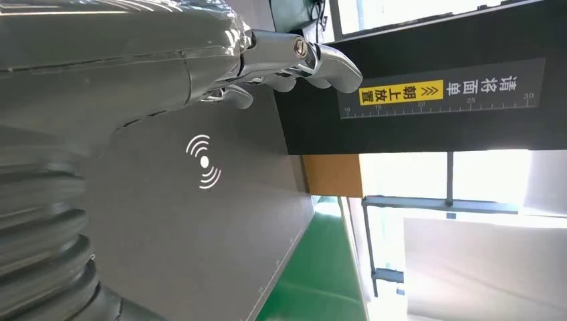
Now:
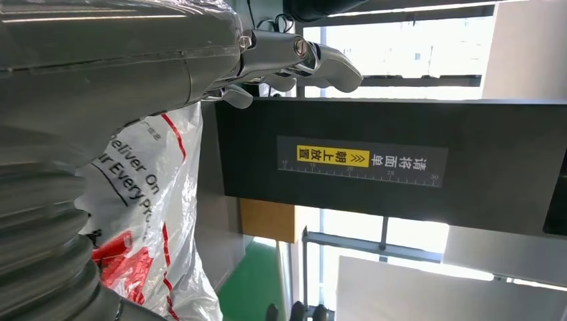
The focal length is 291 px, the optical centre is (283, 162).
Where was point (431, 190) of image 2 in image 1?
[524, 112]
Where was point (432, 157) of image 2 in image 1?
[523, 73]
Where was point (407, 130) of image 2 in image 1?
[489, 45]
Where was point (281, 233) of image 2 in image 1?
[349, 189]
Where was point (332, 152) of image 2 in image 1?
[399, 89]
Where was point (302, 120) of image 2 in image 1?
[361, 60]
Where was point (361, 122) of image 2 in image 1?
[430, 48]
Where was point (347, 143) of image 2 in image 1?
[415, 76]
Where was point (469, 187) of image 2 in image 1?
out of view
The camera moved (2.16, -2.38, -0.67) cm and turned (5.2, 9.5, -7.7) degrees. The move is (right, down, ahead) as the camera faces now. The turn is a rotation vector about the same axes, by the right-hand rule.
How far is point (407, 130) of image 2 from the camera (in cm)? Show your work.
In image 1: (489, 45)
Lens distortion: small
Corrected for the turn = (489, 45) rotated by (-5.2, -9.5, 7.7) degrees = (430, 106)
Disparity in y = 106 - 130 = -24 px
Pixels from centre = 106 - 162 = -56 px
Depth = (focal length · move down - pixels from centre · move ahead) / disparity = (291 · (-2.38) - (-56) · (-0.67)) / (-24) = (-692.58 - 37.52) / (-24) = -730.1 / (-24) = 30.4 cm
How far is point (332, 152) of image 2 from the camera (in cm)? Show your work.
In image 1: (399, 89)
Lens distortion: small
Corrected for the turn = (399, 89) rotated by (-5.2, -9.5, 7.7) degrees = (351, 131)
Disparity in y = 131 - 152 = -21 px
Pixels from centre = 131 - 162 = -31 px
Depth = (focal length · move down - pixels from centre · move ahead) / disparity = (291 · (-2.38) - (-31) · (-0.67)) / (-21) = (-692.58 - 20.77) / (-21) = -713.35 / (-21) = 34.0 cm
